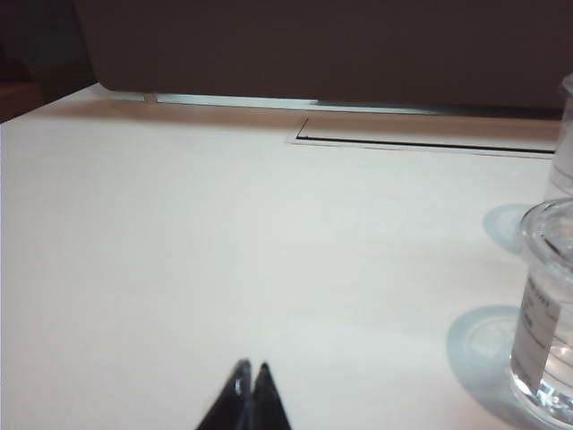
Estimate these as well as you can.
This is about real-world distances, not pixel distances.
The straight-line distance between pixel <125, 193> and pixel <471, 29> is 530 mm.
Relative to the camera, pixel <471, 29> sits at a depth of 592 mm.
Measured in 3D, the distance from pixel <222, 244> to pixel <276, 286> is 84 mm.
Measured point to point, pixel <511, 28> and pixel <149, 123> are 586 mm apart.
From the camera's viewpoint, the farther of pixel <511, 28> and pixel <149, 123> is pixel <149, 123>.
Of the two, pixel <125, 193> and pixel <276, 286>, the farther is pixel <125, 193>.
From the lens, pixel <222, 244> is about 396 mm away.
From the viewpoint of this photo, pixel <248, 303> is 325 mm away.
